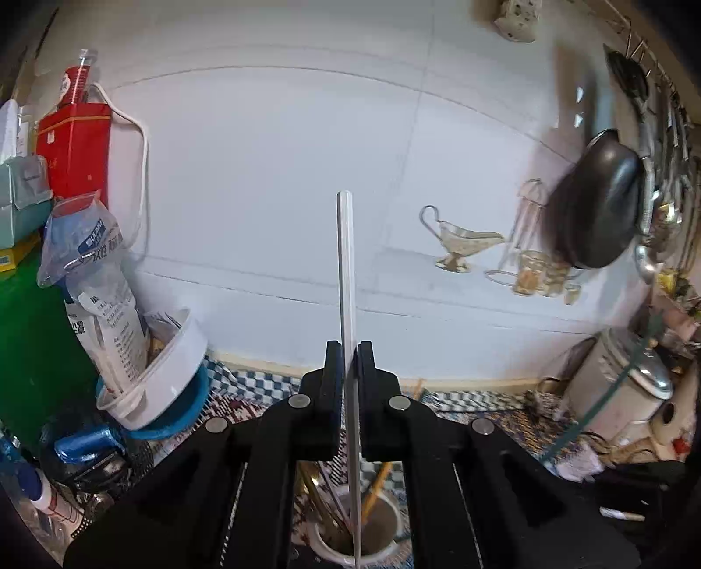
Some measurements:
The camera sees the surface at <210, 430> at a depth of 6.2 cm.
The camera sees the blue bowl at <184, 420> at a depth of 25.9 cm.
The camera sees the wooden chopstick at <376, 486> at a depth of 20.5 cm.
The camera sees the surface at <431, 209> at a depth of 30.7 cm.
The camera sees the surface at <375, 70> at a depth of 22.9 cm.
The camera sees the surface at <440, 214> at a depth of 30.9 cm.
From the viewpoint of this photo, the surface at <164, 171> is 26.5 cm away.
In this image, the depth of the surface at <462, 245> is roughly 32.9 cm.
